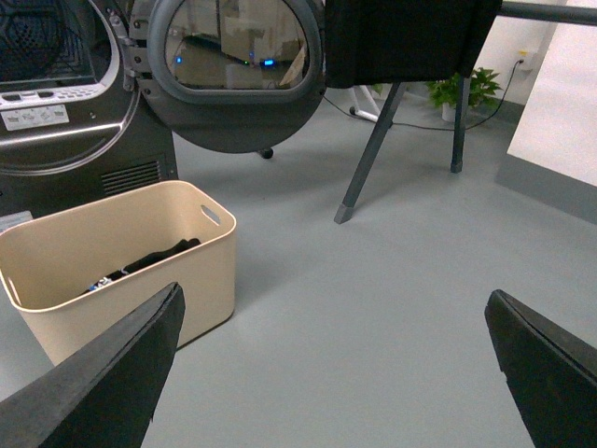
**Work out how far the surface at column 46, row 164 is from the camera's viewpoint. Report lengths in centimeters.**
85.6

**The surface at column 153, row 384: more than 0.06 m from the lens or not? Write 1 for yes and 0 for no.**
1

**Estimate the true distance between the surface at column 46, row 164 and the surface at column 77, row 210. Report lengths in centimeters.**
23.5

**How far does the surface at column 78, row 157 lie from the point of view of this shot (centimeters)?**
88.9

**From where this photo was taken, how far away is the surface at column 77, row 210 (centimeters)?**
72.1

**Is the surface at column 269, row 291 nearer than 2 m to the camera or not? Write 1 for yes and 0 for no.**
1

